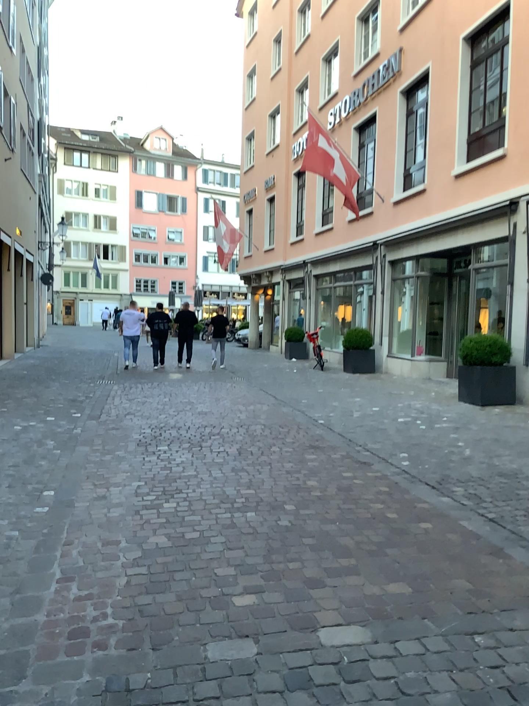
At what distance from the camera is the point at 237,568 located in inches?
118

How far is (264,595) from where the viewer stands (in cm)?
269

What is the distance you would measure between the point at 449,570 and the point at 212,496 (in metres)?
1.79

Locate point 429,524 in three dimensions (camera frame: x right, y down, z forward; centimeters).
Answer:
(105, 113, 372)

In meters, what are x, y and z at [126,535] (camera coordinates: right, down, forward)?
(-0.80, 1.12, 3.45)

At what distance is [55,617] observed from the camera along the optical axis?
2541mm

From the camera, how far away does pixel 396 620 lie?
248 centimetres

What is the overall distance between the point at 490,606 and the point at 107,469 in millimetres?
3275

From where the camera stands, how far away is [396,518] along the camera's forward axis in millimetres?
3805

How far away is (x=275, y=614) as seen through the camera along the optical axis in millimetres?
2521

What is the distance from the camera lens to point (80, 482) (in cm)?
454

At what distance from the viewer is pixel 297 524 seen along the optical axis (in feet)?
12.0

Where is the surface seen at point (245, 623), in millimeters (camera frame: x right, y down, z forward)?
(-76, 1163, 2457)

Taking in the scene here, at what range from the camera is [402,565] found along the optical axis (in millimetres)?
3053

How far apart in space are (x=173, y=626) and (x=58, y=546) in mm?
1175
